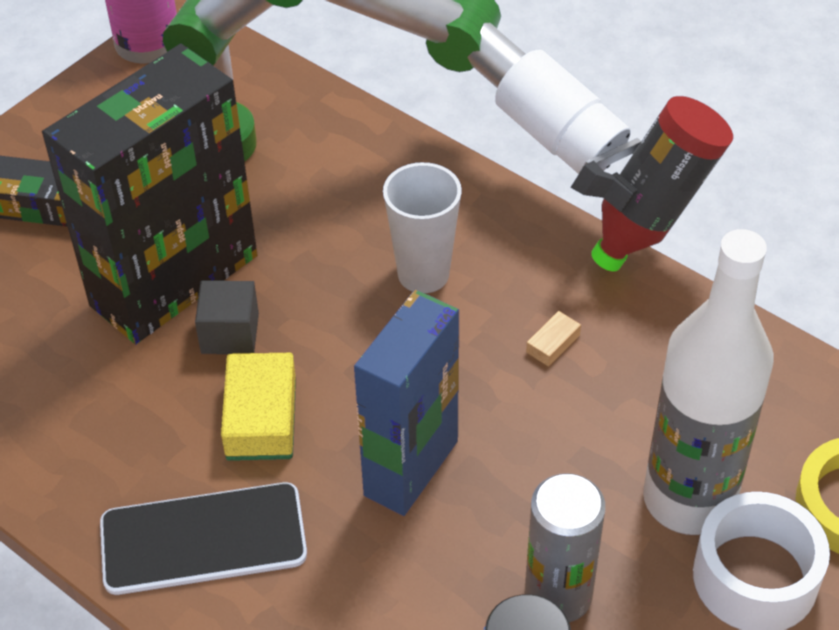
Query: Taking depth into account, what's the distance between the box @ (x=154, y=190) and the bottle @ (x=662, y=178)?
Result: 0.43 metres.
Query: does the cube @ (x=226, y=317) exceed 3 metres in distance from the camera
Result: No.
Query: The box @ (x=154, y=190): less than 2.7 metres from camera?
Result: Yes.
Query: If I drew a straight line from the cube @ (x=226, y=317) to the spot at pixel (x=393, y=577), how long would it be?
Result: 0.27 metres.
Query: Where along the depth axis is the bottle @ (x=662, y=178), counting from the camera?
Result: 1.33 metres.
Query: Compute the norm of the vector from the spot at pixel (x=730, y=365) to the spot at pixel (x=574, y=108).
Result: 0.36 metres.
